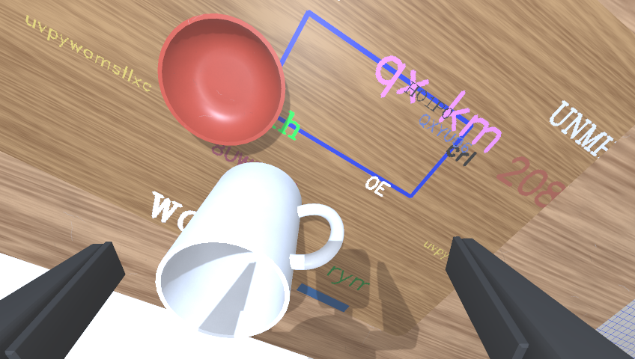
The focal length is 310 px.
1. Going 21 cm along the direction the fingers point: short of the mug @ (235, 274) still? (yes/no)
No.
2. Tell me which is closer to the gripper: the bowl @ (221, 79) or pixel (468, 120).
The bowl @ (221, 79).
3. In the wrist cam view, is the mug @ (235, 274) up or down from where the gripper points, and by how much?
13.1 cm down.
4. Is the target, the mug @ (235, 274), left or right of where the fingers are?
Left.
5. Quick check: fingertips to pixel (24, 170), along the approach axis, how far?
18.7 cm.
